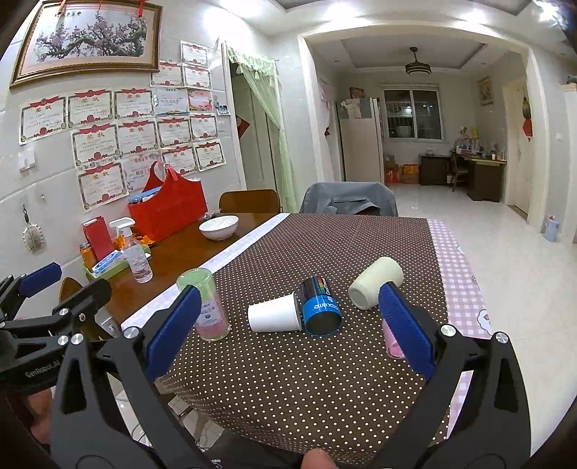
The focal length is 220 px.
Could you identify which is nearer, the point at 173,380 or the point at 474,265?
the point at 173,380

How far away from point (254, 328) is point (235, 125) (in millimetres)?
1736

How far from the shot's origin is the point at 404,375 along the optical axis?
245mm

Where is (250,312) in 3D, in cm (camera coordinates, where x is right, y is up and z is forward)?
(-7.1, -16.0, 37.2)

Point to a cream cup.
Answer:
(375,286)

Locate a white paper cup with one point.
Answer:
(275,314)

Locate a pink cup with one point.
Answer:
[391, 344]

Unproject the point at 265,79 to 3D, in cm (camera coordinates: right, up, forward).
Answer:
(-25.6, 153.4, 202.9)

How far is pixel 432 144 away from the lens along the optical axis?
401.0 centimetres

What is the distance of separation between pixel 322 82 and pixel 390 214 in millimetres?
2667

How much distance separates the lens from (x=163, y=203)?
0.95 meters

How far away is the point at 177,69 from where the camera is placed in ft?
3.57

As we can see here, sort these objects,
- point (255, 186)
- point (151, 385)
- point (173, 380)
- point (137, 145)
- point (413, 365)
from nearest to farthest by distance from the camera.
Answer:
1. point (151, 385)
2. point (413, 365)
3. point (173, 380)
4. point (137, 145)
5. point (255, 186)

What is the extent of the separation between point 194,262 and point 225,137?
124.8 cm

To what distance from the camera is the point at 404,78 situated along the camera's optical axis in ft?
12.07

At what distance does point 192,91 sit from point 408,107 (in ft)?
15.10

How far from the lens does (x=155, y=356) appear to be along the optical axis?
6.1 centimetres

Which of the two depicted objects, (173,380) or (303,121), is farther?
(303,121)

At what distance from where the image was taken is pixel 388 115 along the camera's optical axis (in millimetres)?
4241

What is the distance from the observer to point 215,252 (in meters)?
0.75
